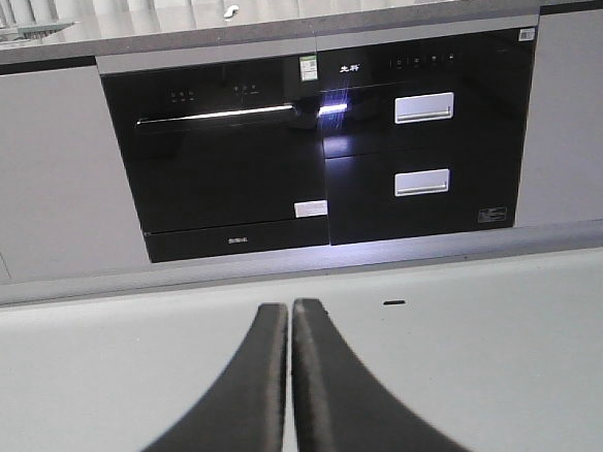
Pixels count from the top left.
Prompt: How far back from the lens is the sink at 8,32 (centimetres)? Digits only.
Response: 164.1

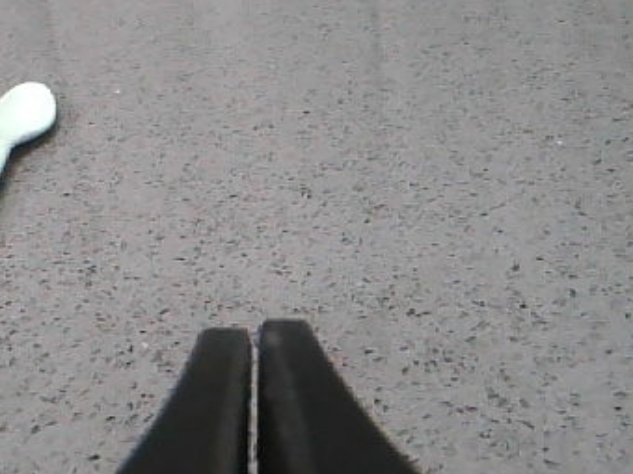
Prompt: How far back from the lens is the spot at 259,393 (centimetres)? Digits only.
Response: 10.7

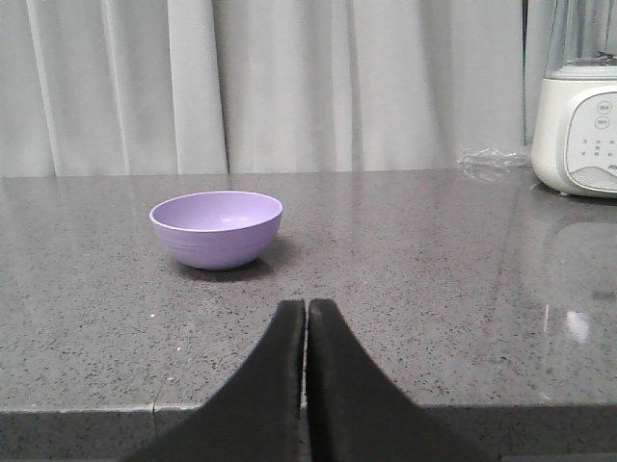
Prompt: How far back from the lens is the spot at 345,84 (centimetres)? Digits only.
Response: 87.2

